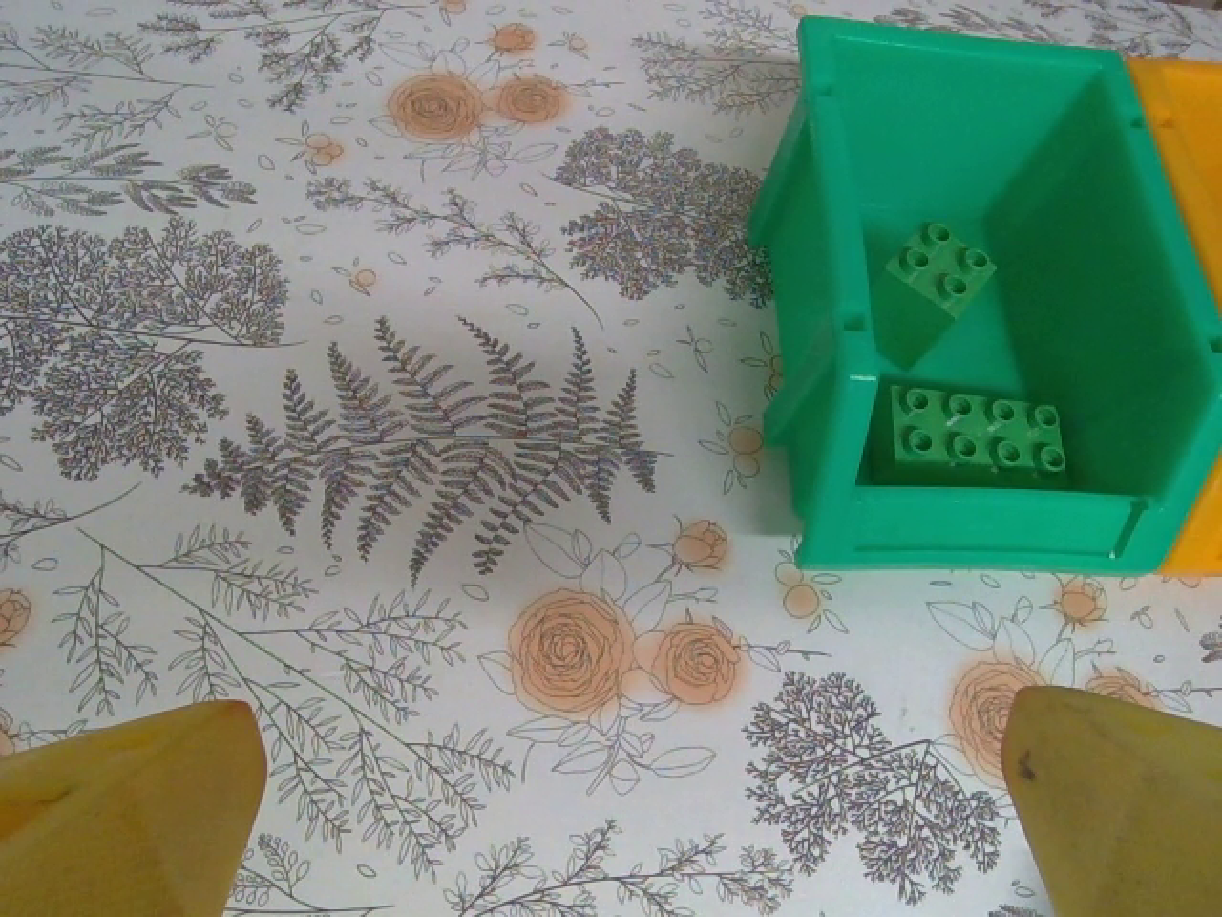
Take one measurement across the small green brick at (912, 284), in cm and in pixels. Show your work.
Real size ≈ 3.1 cm
Endpoints: (888, 262), (953, 321)
Size in pixels = √((953 − 888)² + (321 − 262)²) = 88 px
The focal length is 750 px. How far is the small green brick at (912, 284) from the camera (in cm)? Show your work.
Distance from the camera = focal length × real size ÷ size in pixels = 750 × 3.1 ÷ 88 = 26.4 cm
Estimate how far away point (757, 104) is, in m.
0.34
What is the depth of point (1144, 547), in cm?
23.5
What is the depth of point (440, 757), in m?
0.22
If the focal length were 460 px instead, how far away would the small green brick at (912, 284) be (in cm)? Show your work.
Distance from the camera = focal length × real size ÷ size in pixels = 460 × 3.1 ÷ 88 = 16.2 cm
